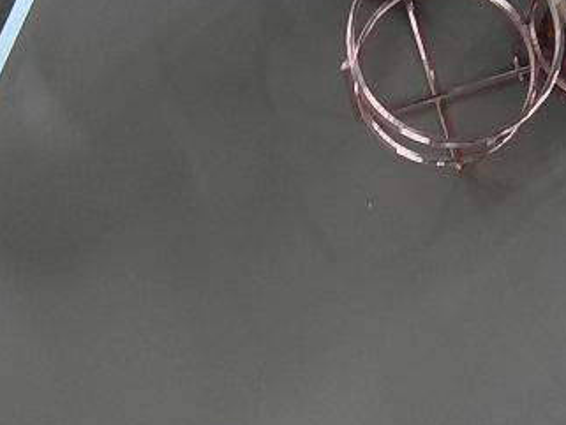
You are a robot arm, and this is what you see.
Input: Tell me how far into the scene the spot at (535,275) sits, measured from the camera. Answer in a sentence.
Output: Measured from the camera, the spot at (535,275) is 41.2 cm away.
Input: Tell me how far into the scene the spot at (14,39) sits, measured from the camera. Answer in a sentence.
Output: Measured from the camera, the spot at (14,39) is 45.4 cm away.
Input: Tell me how far into the scene the spot at (305,249) sits, measured from the camera. Answer in a sentence.
Output: Measured from the camera, the spot at (305,249) is 42.8 cm away.
Input: Tell me how far into the scene the spot at (443,327) sits, measured from the camera. Answer in a sentence.
Output: Measured from the camera, the spot at (443,327) is 41.6 cm away.
Input: Tell me how far into the scene the spot at (180,97) sits, measured from the camera. Answer in a sentence.
Output: Measured from the camera, the spot at (180,97) is 44.2 cm away.
Input: Tell me how far into the scene the spot at (97,27) sits, measured from the camera. Answer in a sentence.
Output: Measured from the camera, the spot at (97,27) is 44.9 cm away.
Input: How far back from the lens is the spot at (312,223)? Answer in a sentence.
Output: The distance between the camera and the spot at (312,223) comes out to 42.8 cm.
